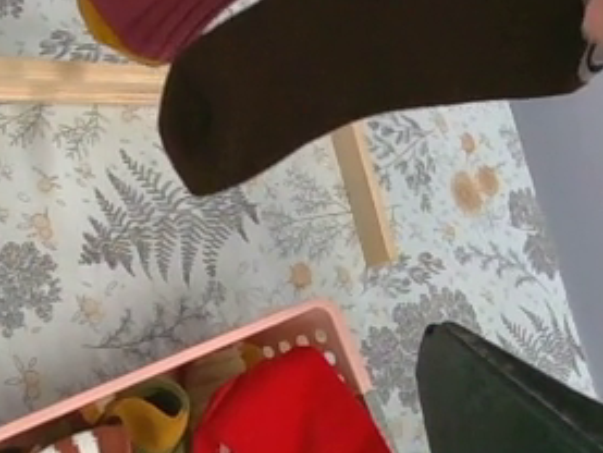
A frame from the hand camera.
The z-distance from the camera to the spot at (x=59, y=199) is 57.1 cm.
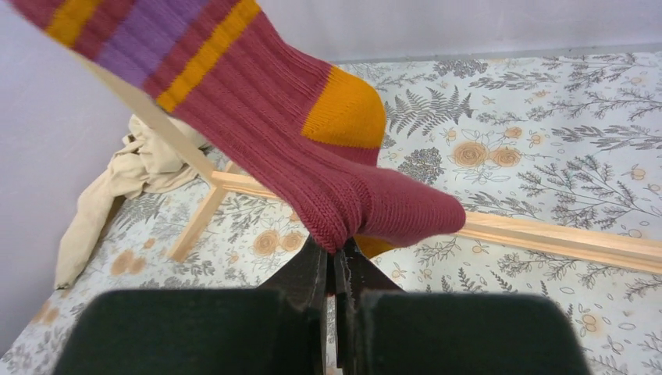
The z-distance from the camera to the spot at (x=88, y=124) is 63.2 cm.
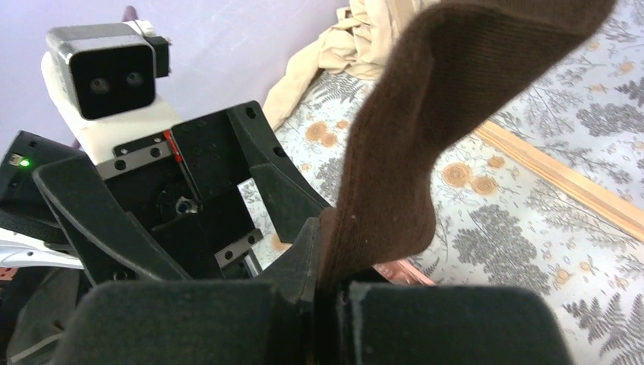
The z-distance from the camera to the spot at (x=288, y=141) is 65.9 cm.
